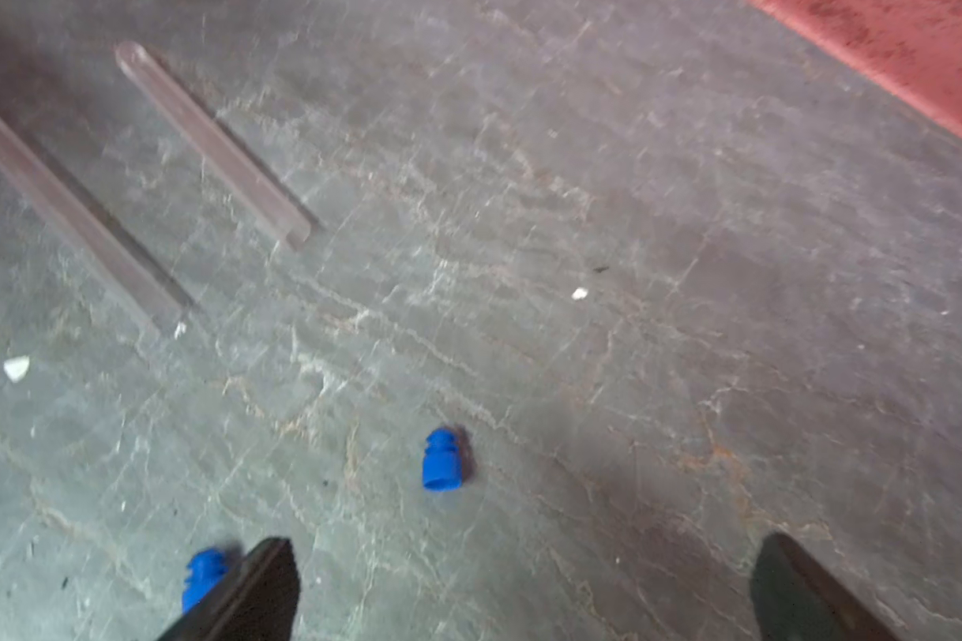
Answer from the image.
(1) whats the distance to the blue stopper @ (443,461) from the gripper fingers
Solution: 12.0 centimetres.
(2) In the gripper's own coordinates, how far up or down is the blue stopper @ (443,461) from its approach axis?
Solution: Down by 6.7 centimetres.
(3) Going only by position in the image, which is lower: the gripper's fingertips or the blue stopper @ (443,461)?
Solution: The gripper's fingertips.
